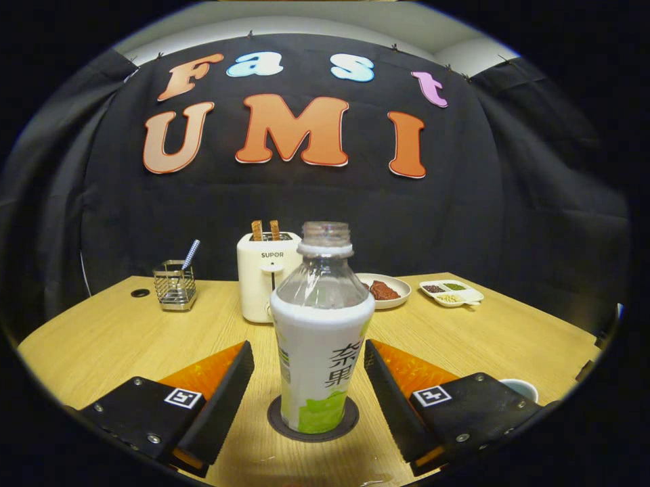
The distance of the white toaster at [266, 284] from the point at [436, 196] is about 710 millimeters.
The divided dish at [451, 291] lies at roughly 488 millimeters from the camera.
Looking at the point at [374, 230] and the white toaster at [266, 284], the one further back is the point at [374, 230].
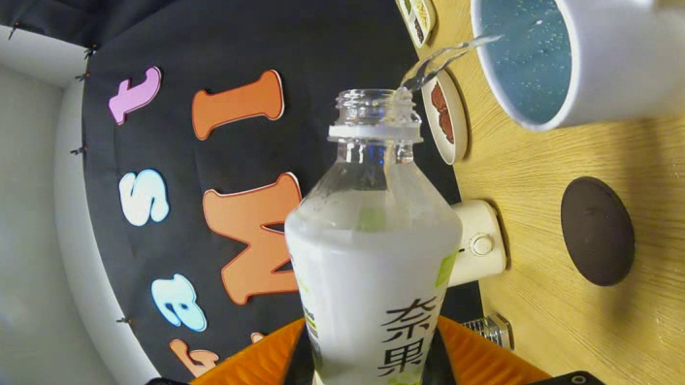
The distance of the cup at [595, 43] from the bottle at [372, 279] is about 99 millimeters.
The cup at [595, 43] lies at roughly 54 millimeters from the camera.
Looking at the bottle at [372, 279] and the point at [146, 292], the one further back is the point at [146, 292].
